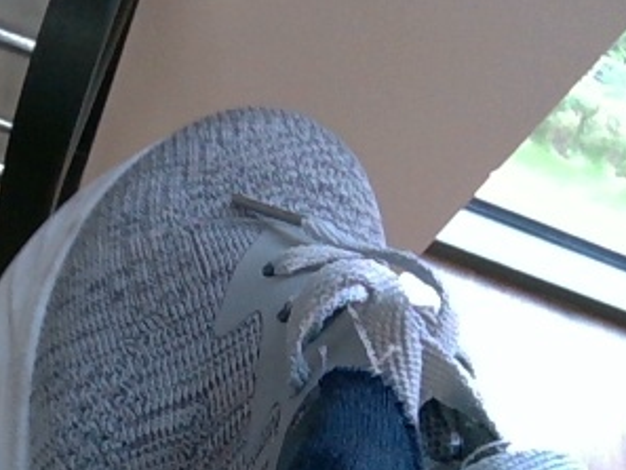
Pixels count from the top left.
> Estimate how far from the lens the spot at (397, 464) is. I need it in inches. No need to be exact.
Approximately 3 inches.
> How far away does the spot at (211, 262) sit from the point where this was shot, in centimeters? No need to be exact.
Maybe 14 centimeters.
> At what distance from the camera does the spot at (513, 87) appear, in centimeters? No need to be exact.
Close to 49 centimeters.
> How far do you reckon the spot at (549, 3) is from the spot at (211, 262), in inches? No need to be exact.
14 inches
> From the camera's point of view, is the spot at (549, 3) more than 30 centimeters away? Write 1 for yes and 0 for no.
1
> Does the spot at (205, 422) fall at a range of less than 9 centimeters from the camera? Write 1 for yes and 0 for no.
0
